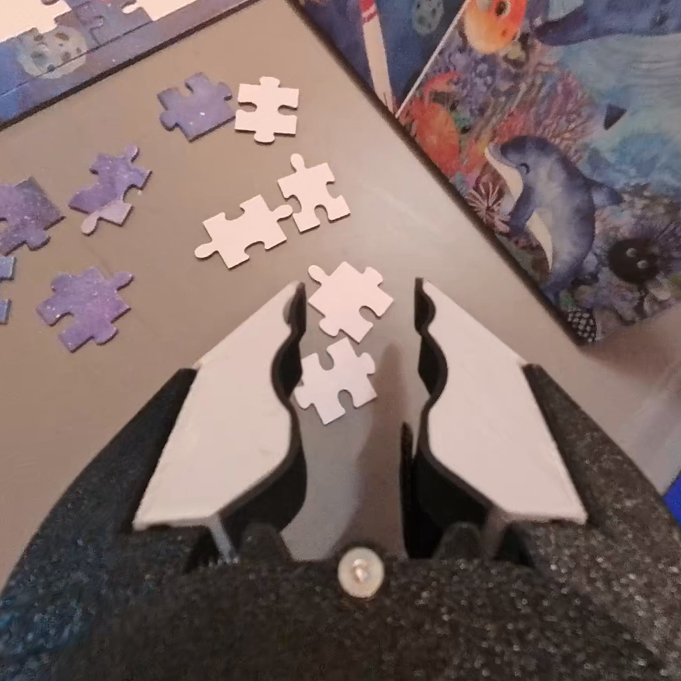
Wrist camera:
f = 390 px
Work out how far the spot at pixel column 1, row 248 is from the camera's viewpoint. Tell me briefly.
Depth: 0.19m.
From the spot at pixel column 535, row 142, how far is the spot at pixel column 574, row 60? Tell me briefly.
Somewhere around 0.03m.
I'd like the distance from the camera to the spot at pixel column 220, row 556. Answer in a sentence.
The depth is 0.07m.
